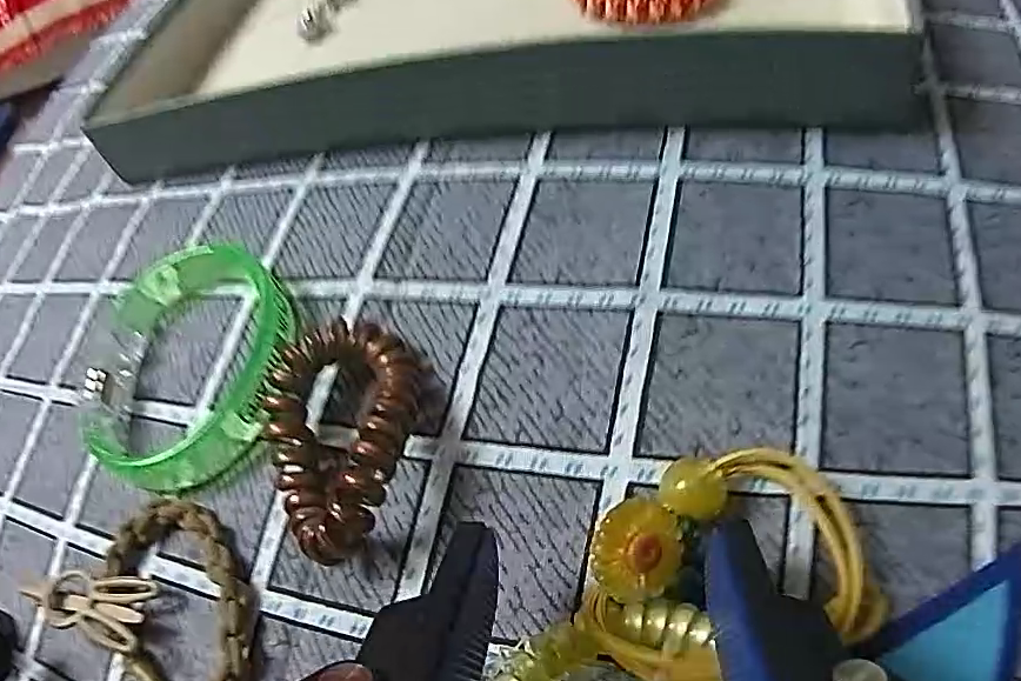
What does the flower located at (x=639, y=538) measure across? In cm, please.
Probably around 1.8 cm.
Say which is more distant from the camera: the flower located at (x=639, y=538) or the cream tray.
The cream tray is more distant.
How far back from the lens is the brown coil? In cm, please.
14.9 cm from the camera.
